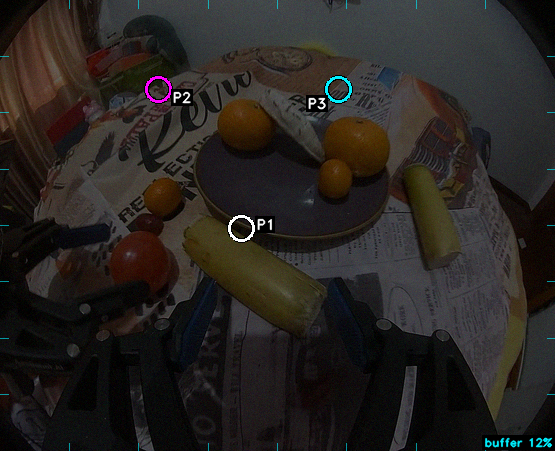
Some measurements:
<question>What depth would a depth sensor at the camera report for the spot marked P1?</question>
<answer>The depth is 17.3 centimetres.</answer>
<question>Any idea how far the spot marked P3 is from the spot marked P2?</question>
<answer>About 35.4 centimetres, straight-line.</answer>
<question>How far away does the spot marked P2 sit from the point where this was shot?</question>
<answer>The depth is 31.7 centimetres.</answer>
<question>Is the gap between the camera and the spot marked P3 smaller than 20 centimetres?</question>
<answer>no</answer>
